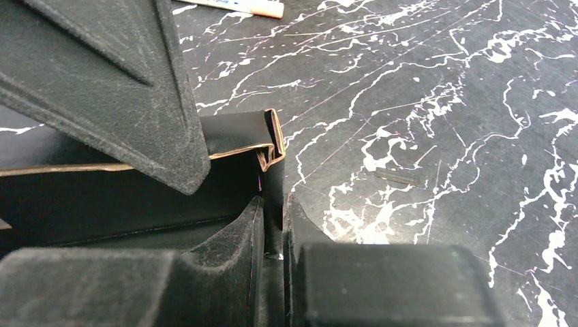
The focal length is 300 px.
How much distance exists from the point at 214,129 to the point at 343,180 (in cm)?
10.3

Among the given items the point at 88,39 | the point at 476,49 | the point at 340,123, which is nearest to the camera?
the point at 88,39

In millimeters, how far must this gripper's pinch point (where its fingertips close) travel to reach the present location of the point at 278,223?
11

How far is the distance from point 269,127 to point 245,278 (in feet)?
0.214

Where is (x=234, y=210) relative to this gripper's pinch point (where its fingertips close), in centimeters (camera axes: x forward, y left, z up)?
(1.8, 2.3, -0.7)

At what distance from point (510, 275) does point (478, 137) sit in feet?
0.337

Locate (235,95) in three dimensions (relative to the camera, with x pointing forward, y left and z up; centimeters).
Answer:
(22.3, 4.1, 5.4)

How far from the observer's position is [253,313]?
8.5 cm

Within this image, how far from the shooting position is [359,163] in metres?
0.202

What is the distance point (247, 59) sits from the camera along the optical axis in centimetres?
24.5

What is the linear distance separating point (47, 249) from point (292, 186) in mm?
156

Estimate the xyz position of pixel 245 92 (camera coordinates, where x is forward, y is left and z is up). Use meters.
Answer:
(0.226, 0.033, 0.056)

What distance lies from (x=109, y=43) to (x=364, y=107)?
0.609ft

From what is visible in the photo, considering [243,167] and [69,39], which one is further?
[243,167]

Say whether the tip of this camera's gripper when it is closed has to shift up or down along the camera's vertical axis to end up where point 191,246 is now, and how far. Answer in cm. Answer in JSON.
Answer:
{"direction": "down", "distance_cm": 2.7}

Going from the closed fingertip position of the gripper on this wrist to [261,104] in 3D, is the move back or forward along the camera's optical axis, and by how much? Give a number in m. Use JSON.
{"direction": "forward", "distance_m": 0.072}

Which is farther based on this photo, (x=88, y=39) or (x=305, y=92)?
(x=305, y=92)

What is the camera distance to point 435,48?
281 mm

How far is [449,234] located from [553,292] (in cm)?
6.3

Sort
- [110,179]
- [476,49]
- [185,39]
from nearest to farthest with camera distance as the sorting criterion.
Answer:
[110,179]
[185,39]
[476,49]

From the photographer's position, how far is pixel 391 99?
0.780 ft

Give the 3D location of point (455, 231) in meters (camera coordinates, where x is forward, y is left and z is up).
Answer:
(0.183, -0.103, -0.040)

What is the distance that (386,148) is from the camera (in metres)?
0.211

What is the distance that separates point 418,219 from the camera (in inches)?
7.26

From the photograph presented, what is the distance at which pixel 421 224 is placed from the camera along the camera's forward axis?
183 millimetres

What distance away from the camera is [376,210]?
185 mm

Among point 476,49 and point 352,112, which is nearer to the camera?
point 352,112
